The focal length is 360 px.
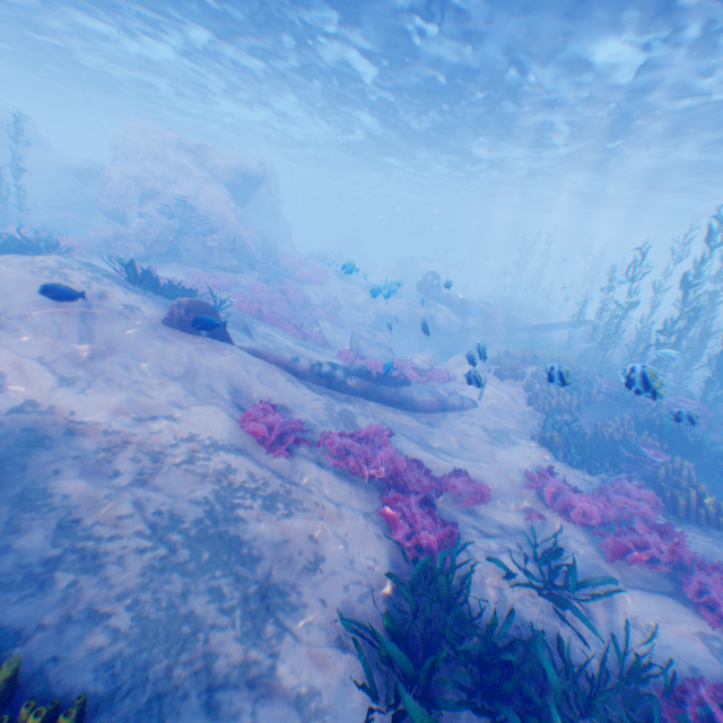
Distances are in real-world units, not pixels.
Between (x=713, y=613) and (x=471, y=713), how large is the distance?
440 cm

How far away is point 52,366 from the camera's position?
7316 mm

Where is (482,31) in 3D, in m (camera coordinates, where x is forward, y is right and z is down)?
(13.08, 4.39, -11.95)

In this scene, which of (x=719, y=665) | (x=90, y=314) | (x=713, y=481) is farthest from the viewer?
(x=713, y=481)

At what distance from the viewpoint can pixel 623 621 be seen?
5492 mm

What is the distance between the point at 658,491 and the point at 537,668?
6967 mm

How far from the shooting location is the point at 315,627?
4.93 m

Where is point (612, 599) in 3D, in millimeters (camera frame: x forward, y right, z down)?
(6242, 4340, 4106)

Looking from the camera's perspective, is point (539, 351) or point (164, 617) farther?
point (539, 351)

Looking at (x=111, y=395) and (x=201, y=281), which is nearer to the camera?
(x=111, y=395)

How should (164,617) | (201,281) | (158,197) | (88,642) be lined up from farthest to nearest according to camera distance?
(158,197) > (201,281) > (164,617) > (88,642)

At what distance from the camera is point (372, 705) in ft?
13.6

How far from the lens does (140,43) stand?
19844 mm

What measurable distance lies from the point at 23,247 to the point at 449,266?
44206 mm

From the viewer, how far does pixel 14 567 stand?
4.36 meters

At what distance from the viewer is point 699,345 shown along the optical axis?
14.9 meters

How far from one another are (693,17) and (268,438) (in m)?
16.8

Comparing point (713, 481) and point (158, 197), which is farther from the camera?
point (158, 197)

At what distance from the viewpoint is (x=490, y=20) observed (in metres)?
12.4

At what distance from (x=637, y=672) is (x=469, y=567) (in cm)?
247

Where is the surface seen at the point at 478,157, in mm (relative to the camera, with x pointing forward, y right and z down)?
(30328, 9809, -17107)

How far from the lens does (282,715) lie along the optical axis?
400cm

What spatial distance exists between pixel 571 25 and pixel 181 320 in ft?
50.9
